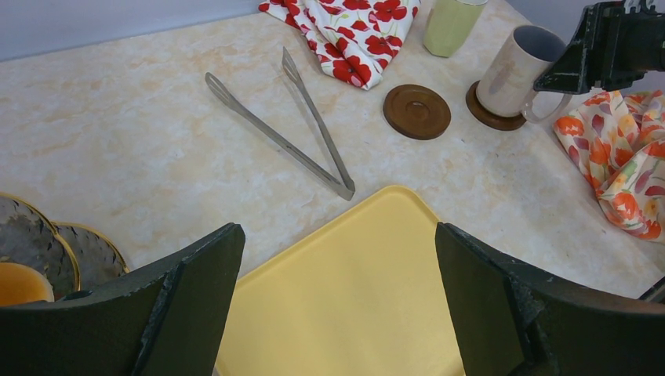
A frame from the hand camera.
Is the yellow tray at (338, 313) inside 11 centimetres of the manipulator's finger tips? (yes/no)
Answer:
No.
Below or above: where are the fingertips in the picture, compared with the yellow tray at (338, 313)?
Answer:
Above.
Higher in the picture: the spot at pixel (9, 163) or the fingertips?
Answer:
The spot at pixel (9, 163).
